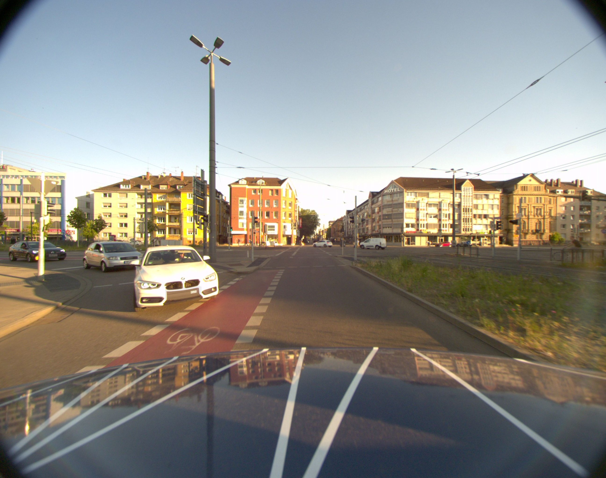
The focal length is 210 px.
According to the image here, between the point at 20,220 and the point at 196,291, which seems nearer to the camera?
the point at 196,291

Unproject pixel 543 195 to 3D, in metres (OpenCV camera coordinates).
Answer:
(72.56, -13.90, 64.38)

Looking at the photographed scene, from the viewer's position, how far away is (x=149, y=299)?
4.44m

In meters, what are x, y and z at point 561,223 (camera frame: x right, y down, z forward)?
(80.43, -5.65, 66.40)

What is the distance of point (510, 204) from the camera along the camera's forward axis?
213 feet

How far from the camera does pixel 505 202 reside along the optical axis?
215ft

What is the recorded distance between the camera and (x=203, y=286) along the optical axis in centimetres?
517

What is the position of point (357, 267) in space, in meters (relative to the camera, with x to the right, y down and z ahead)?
(2.81, 1.36, 11.24)

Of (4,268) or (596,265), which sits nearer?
(596,265)

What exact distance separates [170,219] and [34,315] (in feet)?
209

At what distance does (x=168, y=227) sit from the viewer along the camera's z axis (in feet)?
197

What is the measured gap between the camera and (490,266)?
41.3ft

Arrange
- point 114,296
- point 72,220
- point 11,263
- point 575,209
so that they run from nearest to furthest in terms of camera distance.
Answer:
point 114,296, point 11,263, point 72,220, point 575,209

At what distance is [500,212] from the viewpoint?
65.6m

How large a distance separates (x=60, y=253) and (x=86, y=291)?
45.6 ft

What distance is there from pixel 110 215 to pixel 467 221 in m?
104

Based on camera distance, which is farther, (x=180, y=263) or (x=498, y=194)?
(x=498, y=194)

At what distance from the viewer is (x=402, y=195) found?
6548 cm

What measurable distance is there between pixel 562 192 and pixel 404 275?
9937 cm

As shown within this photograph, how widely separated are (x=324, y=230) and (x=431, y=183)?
35.7 m

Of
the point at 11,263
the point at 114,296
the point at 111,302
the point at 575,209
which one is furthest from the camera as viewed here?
the point at 575,209

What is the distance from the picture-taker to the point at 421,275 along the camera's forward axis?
7679 mm

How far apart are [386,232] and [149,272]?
66.7 metres
